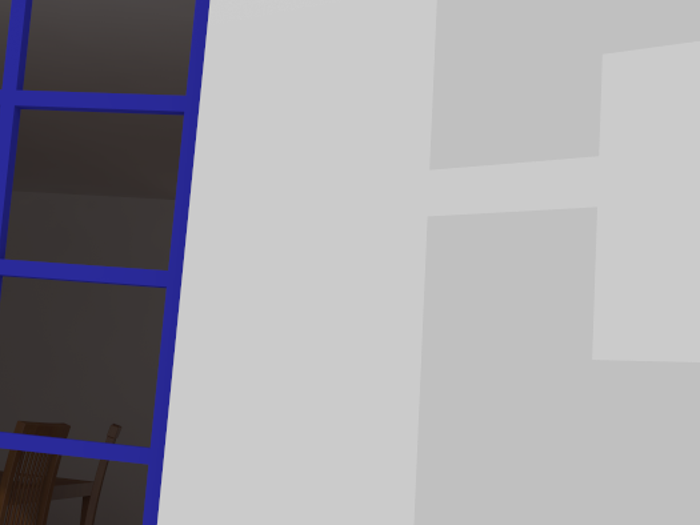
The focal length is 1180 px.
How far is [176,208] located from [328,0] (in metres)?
0.47

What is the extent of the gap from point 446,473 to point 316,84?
72 centimetres

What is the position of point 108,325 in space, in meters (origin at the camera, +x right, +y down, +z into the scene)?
(-1.57, 0.41, 7.63)

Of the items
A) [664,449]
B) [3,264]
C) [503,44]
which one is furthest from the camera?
[3,264]

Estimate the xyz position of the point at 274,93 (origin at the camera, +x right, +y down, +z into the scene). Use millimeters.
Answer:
(-138, -302, 2153)

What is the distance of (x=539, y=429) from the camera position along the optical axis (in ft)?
6.52

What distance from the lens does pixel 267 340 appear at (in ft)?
6.85

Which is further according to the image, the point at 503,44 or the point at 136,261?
the point at 136,261

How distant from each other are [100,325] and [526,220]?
5.94 metres

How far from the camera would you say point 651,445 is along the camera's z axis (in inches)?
76.9

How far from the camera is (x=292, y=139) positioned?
2132 mm

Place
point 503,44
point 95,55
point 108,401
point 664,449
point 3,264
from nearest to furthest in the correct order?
point 664,449, point 503,44, point 3,264, point 95,55, point 108,401

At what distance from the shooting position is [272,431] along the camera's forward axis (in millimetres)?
2062

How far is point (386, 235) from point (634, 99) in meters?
0.47

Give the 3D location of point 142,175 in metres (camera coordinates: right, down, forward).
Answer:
(-1.22, -0.51, 6.93)

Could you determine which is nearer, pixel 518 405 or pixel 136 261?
pixel 518 405

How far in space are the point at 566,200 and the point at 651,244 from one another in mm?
158

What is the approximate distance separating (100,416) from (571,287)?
5956 mm

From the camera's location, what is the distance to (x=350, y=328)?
2.06 m

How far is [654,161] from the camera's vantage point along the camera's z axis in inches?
79.5

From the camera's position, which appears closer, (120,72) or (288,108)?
(288,108)

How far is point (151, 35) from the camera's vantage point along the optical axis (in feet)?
14.1

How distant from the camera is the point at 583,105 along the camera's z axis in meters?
2.05
